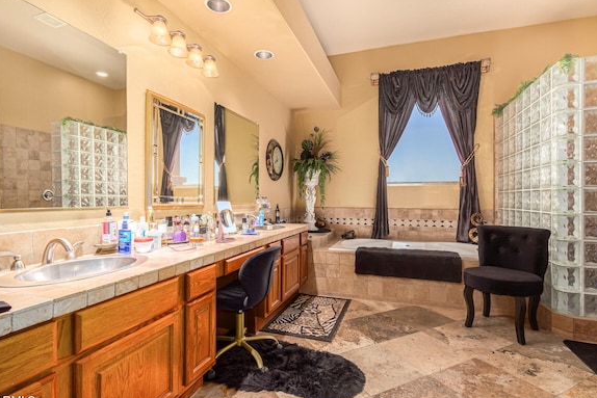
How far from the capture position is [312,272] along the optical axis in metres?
3.62

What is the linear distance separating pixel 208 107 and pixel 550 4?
3942 millimetres

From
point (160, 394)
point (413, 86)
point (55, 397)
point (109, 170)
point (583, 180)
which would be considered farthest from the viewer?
point (413, 86)

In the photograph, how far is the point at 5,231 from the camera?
52.6 inches

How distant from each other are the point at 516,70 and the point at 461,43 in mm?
773

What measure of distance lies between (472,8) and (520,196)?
2.19 m

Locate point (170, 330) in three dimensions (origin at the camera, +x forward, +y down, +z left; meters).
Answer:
(1.44, 0.62, 0.60)

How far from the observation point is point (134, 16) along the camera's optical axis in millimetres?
1969

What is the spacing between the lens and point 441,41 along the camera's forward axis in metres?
4.24

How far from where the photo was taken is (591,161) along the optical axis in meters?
2.38

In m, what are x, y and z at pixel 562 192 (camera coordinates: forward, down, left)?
(2.47, -0.05, -2.09)

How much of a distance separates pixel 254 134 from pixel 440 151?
8.54 feet

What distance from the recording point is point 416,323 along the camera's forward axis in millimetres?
2803

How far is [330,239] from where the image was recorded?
4392 millimetres

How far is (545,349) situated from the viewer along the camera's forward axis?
2317 mm

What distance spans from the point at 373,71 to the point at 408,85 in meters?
0.56

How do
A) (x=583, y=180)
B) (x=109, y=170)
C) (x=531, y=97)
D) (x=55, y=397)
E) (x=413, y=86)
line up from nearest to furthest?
(x=55, y=397) < (x=109, y=170) < (x=583, y=180) < (x=531, y=97) < (x=413, y=86)

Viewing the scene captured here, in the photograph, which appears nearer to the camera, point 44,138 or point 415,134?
point 44,138

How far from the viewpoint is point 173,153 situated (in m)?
2.29

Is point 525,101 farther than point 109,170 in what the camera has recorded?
Yes

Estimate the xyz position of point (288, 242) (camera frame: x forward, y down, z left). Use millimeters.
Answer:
(2941, 416, 96)

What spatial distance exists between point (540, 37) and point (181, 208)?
471 centimetres
